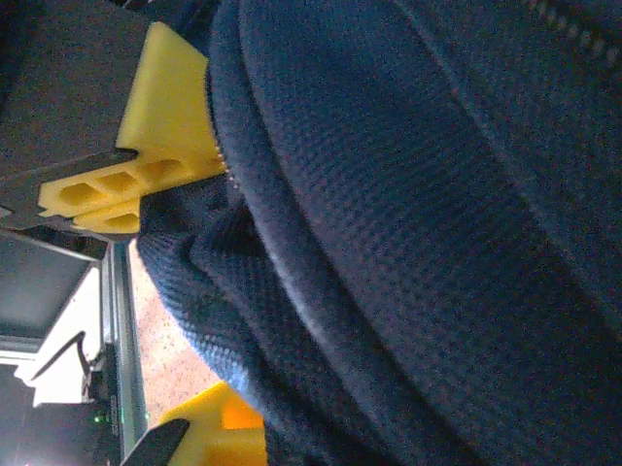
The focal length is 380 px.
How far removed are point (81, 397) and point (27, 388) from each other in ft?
0.342

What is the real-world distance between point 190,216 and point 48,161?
34 mm

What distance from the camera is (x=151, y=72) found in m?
0.089

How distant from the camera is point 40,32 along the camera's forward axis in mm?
94

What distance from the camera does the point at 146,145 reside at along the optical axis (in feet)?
0.284

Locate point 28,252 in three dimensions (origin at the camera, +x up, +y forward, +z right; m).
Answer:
(-0.025, 0.590, -0.445)

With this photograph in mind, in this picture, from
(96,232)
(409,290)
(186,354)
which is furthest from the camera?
(186,354)

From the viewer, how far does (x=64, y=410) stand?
1.246 ft

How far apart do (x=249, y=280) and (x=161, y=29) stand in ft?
0.231

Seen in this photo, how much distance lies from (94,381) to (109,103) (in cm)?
45.6

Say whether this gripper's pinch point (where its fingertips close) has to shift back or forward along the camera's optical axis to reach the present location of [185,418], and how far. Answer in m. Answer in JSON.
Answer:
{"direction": "back", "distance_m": 0.030}

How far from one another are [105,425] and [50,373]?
26.8 cm

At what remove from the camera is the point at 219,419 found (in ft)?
0.209

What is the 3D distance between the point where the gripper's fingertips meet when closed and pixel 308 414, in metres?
0.039

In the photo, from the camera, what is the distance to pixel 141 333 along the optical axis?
42.4 centimetres

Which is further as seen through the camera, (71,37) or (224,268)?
(71,37)

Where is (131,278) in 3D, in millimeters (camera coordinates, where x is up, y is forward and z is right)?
(-54, 496, -237)

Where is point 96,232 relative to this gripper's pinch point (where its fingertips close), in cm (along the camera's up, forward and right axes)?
(3.6, 2.8, -7.0)

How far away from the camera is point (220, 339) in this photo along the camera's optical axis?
63mm

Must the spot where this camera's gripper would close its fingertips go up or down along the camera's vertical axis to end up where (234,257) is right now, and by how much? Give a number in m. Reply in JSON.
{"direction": "up", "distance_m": 0.031}

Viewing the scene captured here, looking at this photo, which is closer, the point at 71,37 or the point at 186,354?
the point at 71,37

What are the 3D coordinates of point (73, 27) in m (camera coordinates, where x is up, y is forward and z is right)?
(0.052, 0.094, -0.060)

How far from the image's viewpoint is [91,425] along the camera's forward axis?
0.386m

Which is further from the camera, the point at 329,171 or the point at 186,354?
the point at 186,354

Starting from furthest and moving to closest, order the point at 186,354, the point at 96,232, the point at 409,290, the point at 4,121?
the point at 186,354
the point at 96,232
the point at 4,121
the point at 409,290

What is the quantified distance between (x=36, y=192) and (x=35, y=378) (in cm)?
69.8

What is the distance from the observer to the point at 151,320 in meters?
0.418
